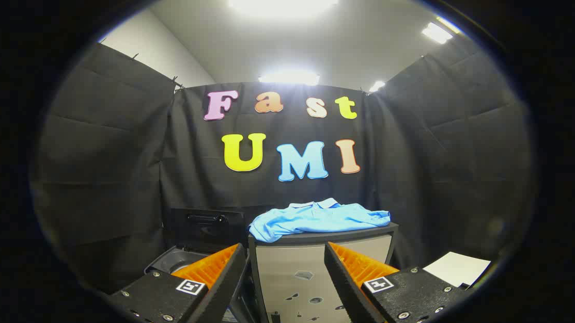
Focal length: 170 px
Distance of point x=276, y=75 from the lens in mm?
about 2708 mm
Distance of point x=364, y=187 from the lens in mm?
about 1143 mm
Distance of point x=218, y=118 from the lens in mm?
about 1181 mm
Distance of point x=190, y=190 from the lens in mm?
about 1011 mm
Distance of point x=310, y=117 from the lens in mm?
about 1288 mm
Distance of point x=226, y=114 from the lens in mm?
about 1206 mm
